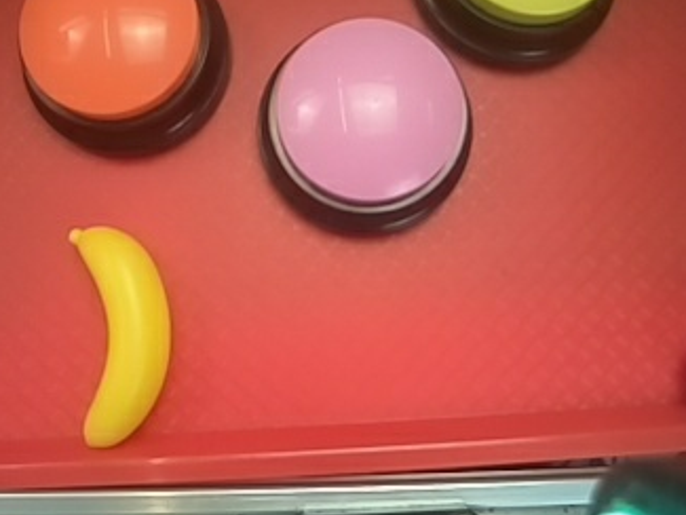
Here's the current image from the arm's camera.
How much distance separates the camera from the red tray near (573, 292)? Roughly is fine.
Approximately 30 cm.
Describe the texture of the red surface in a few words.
A faint, raised crosshatch pattern
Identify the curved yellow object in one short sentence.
It is a toy banana.
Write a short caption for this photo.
Colorful buttons and a banana on a tray
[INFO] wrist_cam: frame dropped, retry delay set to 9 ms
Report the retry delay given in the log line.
9 ms
